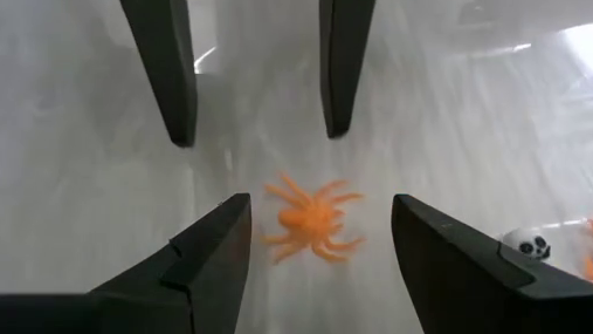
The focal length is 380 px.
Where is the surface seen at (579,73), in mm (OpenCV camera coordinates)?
(114, -38, 150)

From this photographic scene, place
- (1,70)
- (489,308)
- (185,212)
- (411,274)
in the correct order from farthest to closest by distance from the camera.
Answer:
1. (1,70)
2. (185,212)
3. (411,274)
4. (489,308)

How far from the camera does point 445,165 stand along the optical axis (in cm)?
13.0

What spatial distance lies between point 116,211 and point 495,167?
12.6 cm

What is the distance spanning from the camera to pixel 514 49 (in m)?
0.154

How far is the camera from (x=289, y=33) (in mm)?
155

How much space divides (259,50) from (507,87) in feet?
0.322

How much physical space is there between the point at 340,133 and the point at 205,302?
5.0 cm

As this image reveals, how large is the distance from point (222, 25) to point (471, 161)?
0.363 ft

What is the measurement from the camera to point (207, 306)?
6.7 centimetres

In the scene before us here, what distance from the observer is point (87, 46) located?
150 mm

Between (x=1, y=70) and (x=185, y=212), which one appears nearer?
(x=185, y=212)

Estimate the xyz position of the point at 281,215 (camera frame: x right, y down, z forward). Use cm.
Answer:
(-0.5, 1.5, 12.0)

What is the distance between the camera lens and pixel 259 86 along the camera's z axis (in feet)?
0.468

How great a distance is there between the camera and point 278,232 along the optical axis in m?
0.118

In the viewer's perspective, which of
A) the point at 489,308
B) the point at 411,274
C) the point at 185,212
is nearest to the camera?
the point at 489,308

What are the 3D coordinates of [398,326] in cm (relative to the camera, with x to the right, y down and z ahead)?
(2.8, 4.4, 10.7)

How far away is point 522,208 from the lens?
0.405 ft

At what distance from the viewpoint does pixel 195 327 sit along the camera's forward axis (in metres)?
0.061

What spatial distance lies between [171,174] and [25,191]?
0.154 ft

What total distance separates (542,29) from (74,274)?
19.9 cm

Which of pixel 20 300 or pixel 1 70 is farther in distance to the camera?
pixel 1 70

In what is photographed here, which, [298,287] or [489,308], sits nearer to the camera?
[489,308]
